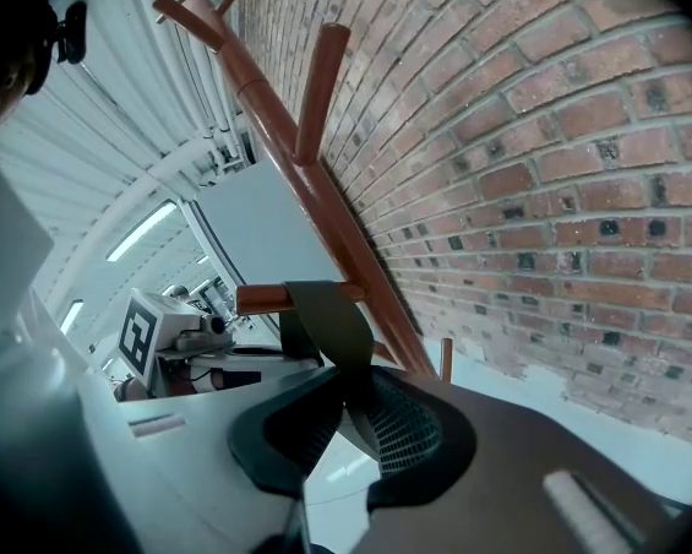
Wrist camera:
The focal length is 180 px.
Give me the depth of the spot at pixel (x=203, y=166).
201.6 cm
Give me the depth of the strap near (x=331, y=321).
10.5 cm
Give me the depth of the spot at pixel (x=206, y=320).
16.4 cm
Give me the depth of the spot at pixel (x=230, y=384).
11.5 cm
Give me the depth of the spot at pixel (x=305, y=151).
11.5 cm
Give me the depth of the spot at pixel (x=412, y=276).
73.6 cm
